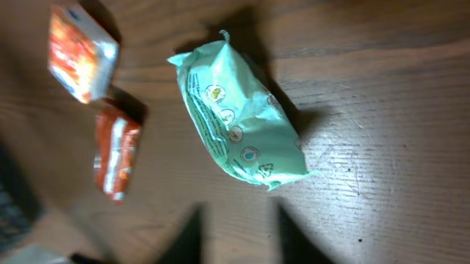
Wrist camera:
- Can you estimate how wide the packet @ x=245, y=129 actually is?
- 5.3 centimeters
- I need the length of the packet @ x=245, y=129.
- Maybe 9.8 centimeters.
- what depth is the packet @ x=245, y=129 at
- The packet @ x=245, y=129 sits about 15.1 centimeters away.
